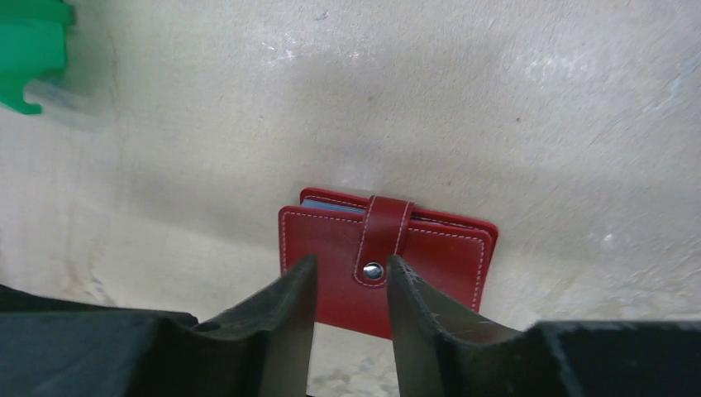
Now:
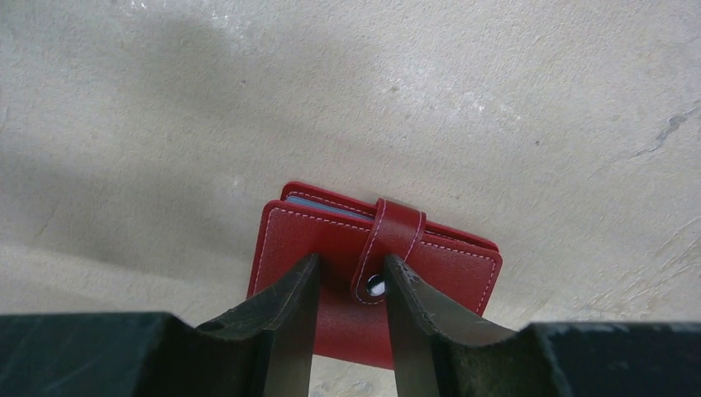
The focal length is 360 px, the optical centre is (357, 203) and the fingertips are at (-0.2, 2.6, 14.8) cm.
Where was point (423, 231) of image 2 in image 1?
[413, 220]
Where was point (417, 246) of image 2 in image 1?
[409, 233]
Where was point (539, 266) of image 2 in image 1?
[554, 244]
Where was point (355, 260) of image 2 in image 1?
[353, 248]
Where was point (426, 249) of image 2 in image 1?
[420, 235]
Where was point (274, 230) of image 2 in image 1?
[288, 229]
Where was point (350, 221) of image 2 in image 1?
[345, 216]
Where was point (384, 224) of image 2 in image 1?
[375, 218]
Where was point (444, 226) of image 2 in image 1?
[439, 211]
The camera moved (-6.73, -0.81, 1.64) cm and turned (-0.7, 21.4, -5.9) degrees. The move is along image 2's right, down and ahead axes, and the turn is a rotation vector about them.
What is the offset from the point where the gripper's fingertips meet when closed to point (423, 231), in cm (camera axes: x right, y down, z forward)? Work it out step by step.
Match in image 1: (413, 220)
Lens distortion: small
Corrected for the turn = (413, 220) rotated by (0.7, -21.4, 5.9) degrees = (275, 214)
Parallax in x = 275 - 423 = -148 px
Pixels from centre = 275 - 357 = -82 px
Depth = (focal length * move right - pixels from centre * move ahead) / parallax = (360 * (-6.73) - (-82) * 1.64) / (-148) = (-2422.8 - (-134.48)) / (-148) = -2288.32 / (-148) = 15.5 cm
Right of the camera = (x - centre x) * depth / focal length = (423 - 357) * 15.5 / 360 = 2.8 cm
Down from the camera = (y - centre y) * depth / focal length = (231 - 203) * 15.5 / 360 = 1.2 cm
Offset = (right, down, depth) - fingertips = (2.8, 1.2, 15.5) - (-0.2, 2.6, 14.8) = (3.0, -1.4, 0.7) cm
Would the fingertips close on that exact spot? maybe
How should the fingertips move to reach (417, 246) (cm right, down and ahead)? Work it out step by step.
Match in image 1: (409, 233)
Lens distortion: small
Corrected for the turn = (409, 233) rotated by (0.7, -21.4, 5.9) degrees = (270, 227)
Parallax in x = 270 - 417 = -147 px
Pixels from centre = 270 - 357 = -87 px
Depth = (focal length * move right - pixels from centre * move ahead) / parallax = (360 * (-6.73) - (-87) * 1.64) / (-147) = (-2422.8 - (-142.68)) / (-147) = -2280.12 / (-147) = 15.5 cm
Right of the camera = (x - centre x) * depth / focal length = (417 - 357) * 15.5 / 360 = 2.6 cm
Down from the camera = (y - centre y) * depth / focal length = (246 - 203) * 15.5 / 360 = 1.9 cm
Offset = (right, down, depth) - fingertips = (2.6, 1.9, 15.5) - (-0.2, 2.6, 14.8) = (2.8, -0.7, 0.7) cm
Would the fingertips close on that exact spot? maybe
